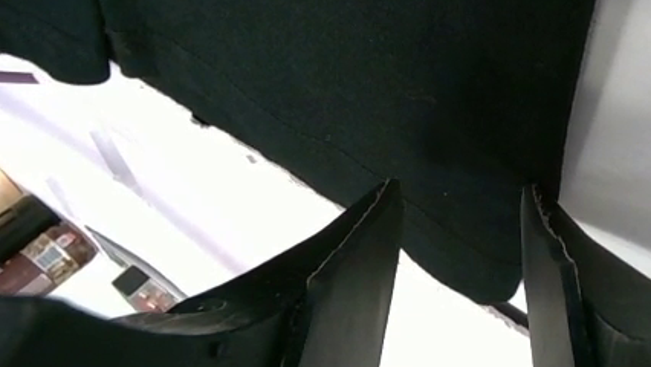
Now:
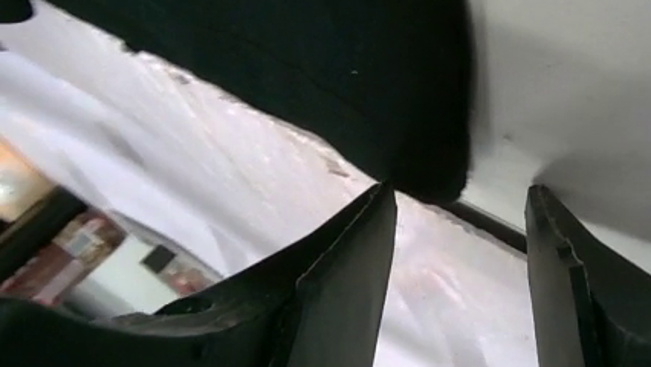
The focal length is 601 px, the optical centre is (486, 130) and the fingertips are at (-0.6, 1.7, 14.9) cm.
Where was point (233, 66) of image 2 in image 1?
[314, 163]
